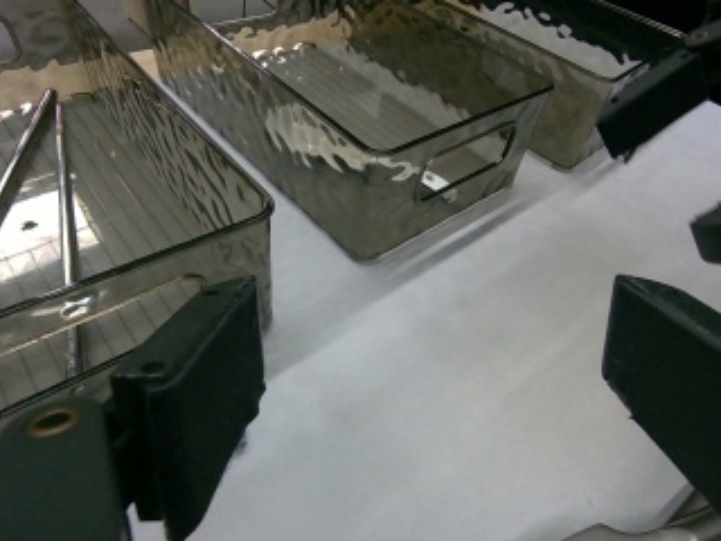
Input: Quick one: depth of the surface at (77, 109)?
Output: 35.4 cm
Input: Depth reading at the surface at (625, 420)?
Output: 22.6 cm
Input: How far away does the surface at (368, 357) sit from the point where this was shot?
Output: 23.9 cm
